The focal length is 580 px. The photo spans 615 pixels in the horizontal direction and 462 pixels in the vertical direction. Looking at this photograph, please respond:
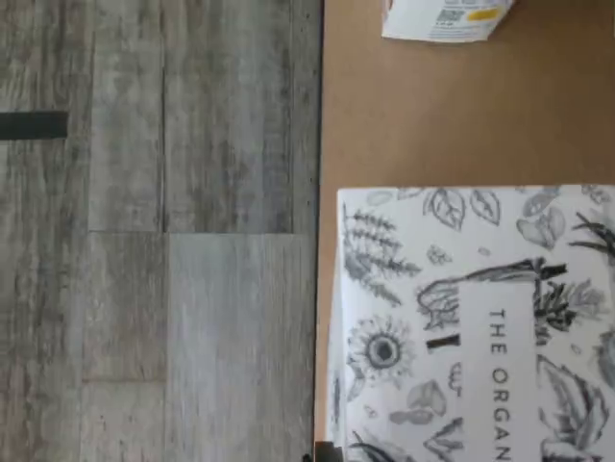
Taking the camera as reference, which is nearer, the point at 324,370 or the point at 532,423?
the point at 532,423

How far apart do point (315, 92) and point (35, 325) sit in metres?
0.24

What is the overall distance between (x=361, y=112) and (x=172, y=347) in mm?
193

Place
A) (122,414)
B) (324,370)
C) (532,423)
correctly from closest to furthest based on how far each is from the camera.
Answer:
(532,423), (324,370), (122,414)

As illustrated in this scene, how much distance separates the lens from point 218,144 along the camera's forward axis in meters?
0.39

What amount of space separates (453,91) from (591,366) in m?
0.22

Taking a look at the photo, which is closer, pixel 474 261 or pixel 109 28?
pixel 474 261

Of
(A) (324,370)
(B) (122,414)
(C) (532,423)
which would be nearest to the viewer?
(C) (532,423)

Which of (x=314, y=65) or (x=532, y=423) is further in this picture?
(x=314, y=65)

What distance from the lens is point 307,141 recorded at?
1.282ft

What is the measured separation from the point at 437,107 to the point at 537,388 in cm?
21.9

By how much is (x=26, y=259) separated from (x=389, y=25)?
27.1 centimetres

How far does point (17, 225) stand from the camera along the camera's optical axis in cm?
38.4

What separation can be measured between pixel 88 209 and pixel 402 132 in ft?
0.69

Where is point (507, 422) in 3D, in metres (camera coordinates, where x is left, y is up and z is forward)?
(-0.041, -0.038, 0.124)

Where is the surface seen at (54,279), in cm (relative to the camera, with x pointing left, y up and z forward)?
(17.1, -2.5, 38.1)

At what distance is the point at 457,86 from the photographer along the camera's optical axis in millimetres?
318

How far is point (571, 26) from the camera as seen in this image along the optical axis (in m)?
0.32

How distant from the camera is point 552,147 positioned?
0.32 meters

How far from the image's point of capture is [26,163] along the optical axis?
0.39 m

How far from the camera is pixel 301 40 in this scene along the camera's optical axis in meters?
0.40

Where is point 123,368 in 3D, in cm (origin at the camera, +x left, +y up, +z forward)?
(12.4, -8.2, 37.7)

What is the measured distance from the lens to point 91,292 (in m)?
0.38
